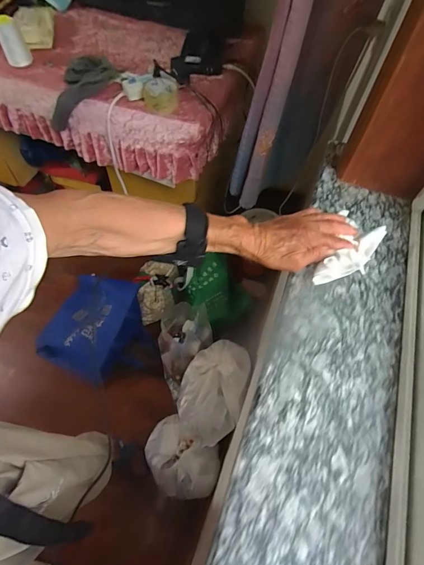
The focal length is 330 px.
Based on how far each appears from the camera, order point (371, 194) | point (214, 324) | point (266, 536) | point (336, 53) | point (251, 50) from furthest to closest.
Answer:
point (214, 324) > point (251, 50) > point (336, 53) > point (371, 194) > point (266, 536)

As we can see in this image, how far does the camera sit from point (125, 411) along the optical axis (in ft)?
4.090

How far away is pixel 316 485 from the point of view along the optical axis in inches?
12.01

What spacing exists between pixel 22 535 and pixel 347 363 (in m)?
0.426

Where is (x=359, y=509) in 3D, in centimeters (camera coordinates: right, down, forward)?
(13.2, 20.3, 29.7)

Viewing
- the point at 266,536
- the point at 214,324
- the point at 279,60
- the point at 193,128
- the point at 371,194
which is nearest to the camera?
the point at 266,536

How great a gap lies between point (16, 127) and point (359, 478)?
1.179 m

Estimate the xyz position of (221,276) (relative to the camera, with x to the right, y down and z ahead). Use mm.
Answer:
(38, -25, 1289)

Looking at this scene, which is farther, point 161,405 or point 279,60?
point 161,405

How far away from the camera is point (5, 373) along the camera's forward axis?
1.207 meters

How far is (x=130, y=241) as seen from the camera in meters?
0.346

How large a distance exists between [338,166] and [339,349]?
11.71 inches

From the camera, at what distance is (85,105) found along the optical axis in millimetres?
842

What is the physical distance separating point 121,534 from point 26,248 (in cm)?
151.0

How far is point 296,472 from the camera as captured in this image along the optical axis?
0.309 metres

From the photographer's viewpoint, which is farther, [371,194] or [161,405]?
[161,405]

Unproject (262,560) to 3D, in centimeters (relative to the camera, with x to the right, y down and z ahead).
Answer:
(4.2, 23.1, 27.6)

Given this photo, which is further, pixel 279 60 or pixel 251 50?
pixel 251 50

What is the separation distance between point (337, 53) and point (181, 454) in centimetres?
105.4

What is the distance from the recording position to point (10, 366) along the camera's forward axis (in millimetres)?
1210

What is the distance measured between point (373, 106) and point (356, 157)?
0.071m

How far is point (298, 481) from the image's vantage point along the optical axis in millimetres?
306

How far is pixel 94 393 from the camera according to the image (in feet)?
4.053
